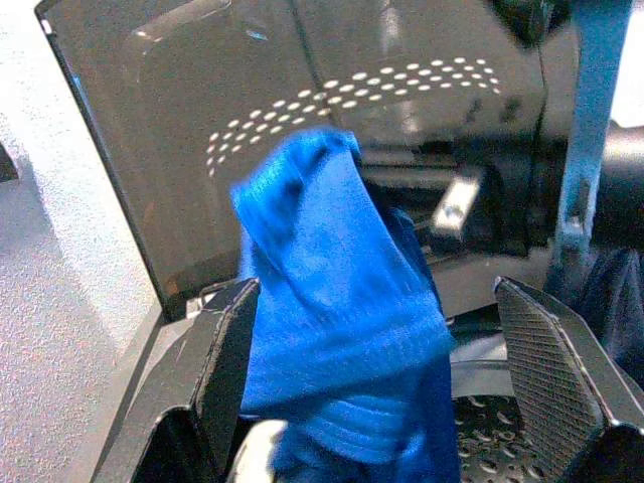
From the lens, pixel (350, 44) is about 13.3 inches away.
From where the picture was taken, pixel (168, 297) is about 15.1 inches away.
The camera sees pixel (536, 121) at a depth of 5.2 inches.
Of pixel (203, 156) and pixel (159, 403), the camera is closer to pixel (159, 403).
